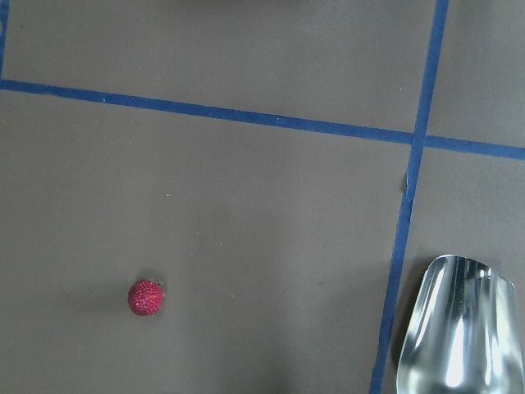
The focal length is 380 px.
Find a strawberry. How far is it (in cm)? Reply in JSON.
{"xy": [146, 293], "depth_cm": 33.3}
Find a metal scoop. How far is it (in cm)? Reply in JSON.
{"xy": [462, 348], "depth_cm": 31.3}
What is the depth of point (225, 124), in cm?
34.2
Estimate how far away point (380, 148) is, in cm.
32.9
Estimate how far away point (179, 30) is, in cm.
34.3
